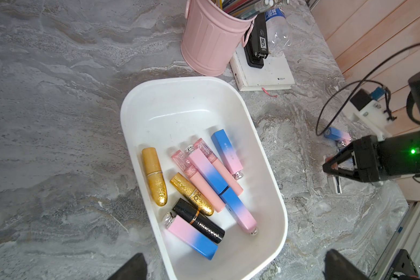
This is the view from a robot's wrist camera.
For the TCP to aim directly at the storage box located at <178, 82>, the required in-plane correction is 0.075 m to the left and 0.061 m up.
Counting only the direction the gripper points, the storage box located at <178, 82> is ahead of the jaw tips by 0.186 m.
